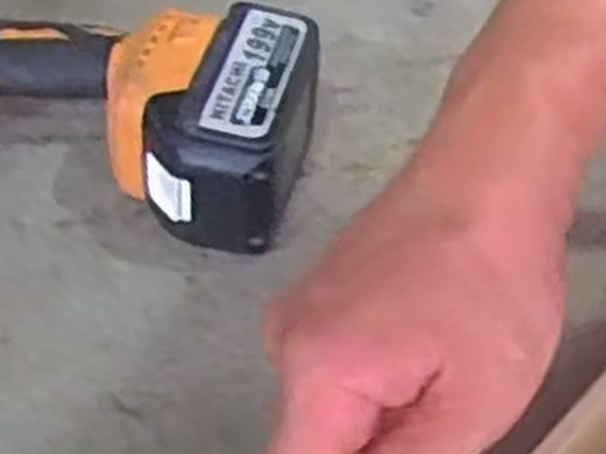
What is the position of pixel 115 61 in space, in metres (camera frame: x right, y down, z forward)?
(-0.091, -0.081, 0.574)

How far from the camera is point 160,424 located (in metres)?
0.500

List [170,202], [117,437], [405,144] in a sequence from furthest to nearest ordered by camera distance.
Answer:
[405,144], [170,202], [117,437]

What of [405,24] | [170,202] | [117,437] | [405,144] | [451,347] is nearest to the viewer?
[451,347]

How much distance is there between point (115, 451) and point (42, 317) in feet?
0.268

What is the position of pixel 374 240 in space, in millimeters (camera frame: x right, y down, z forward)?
(21, 4, 343)

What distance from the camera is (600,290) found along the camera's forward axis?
0.571 meters

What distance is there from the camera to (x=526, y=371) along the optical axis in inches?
13.29

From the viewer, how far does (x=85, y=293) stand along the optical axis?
553 millimetres

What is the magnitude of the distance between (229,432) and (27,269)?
5.31 inches

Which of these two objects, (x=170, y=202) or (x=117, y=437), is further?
(x=170, y=202)

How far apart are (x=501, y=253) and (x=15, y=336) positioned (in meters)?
0.269

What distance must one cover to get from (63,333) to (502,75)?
26.7 cm

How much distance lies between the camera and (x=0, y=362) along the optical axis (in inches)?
20.35

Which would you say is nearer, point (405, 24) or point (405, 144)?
point (405, 144)

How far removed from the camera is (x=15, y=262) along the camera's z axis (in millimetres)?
562

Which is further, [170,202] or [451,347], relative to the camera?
[170,202]

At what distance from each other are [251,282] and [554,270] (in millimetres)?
245

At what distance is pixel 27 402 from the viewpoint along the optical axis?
0.506 metres

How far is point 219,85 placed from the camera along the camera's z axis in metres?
0.540

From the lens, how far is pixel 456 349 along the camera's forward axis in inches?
13.11

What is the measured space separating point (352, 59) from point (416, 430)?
1.238 feet

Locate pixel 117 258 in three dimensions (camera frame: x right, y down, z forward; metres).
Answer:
(-0.089, 0.015, 0.570)
